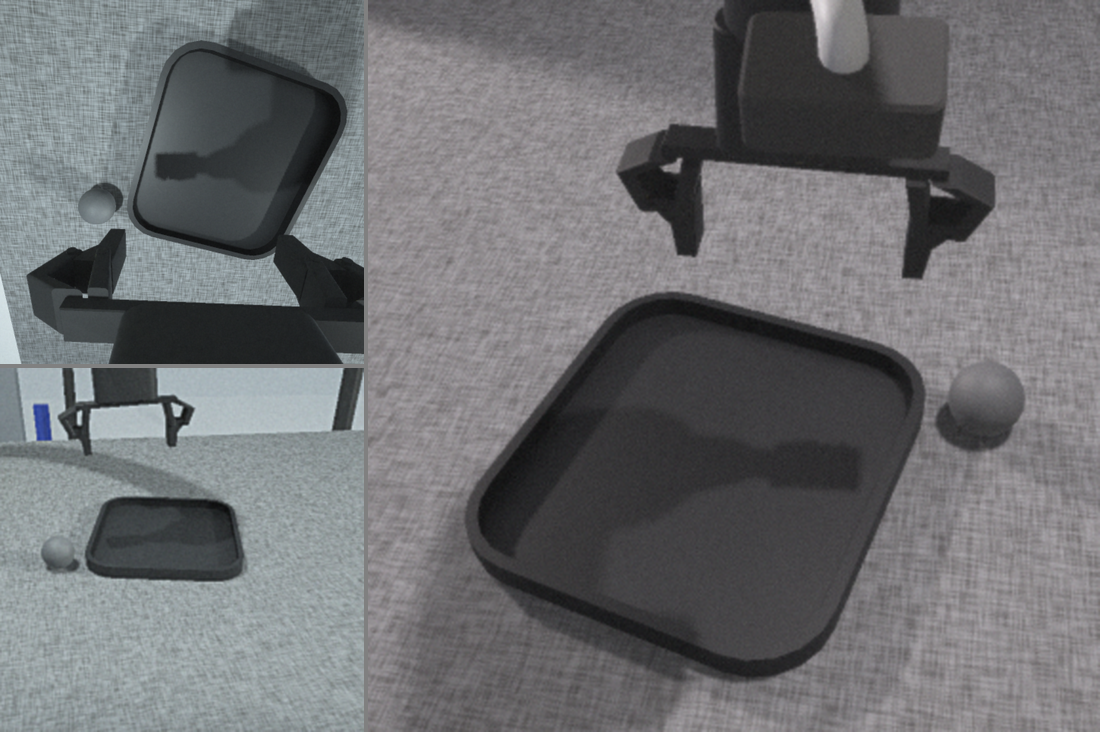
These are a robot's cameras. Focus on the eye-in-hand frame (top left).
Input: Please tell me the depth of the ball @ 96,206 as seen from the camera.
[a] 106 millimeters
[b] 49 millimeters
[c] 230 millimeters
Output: [c] 230 millimeters
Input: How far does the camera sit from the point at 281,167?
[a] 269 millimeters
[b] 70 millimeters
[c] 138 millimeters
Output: [a] 269 millimeters
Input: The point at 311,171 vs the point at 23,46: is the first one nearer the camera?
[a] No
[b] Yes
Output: [a] No
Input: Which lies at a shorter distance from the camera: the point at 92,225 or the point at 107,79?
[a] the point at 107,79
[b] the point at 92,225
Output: [a] the point at 107,79
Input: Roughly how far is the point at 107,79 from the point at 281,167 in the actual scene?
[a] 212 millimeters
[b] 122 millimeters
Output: [a] 212 millimeters
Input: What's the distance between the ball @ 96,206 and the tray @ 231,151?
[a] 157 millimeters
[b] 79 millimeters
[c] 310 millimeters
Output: [a] 157 millimeters
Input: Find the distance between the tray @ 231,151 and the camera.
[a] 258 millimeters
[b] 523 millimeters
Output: [a] 258 millimeters
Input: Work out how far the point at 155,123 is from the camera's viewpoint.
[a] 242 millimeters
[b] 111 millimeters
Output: [a] 242 millimeters
